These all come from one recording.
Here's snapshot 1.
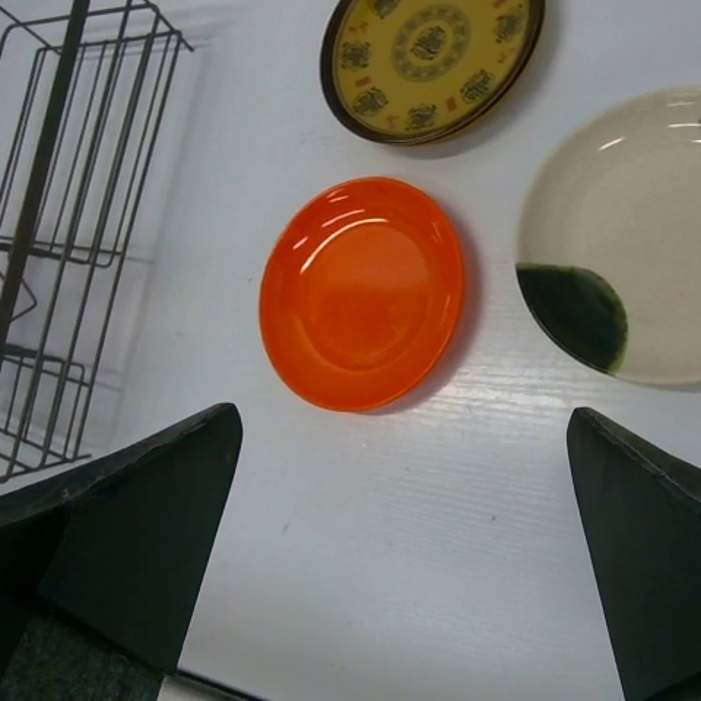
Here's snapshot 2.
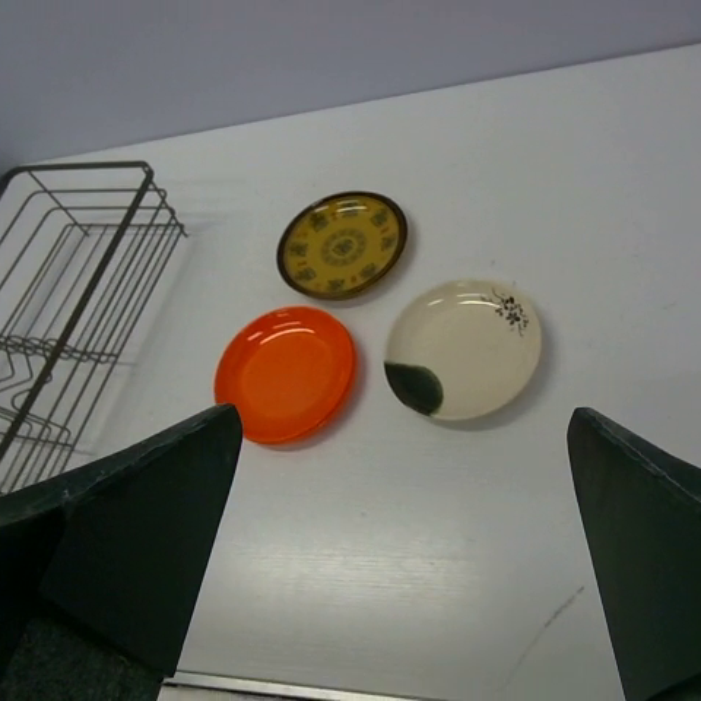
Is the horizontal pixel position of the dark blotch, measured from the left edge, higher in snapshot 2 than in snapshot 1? No
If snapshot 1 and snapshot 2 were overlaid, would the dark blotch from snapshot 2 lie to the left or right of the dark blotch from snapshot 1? Left
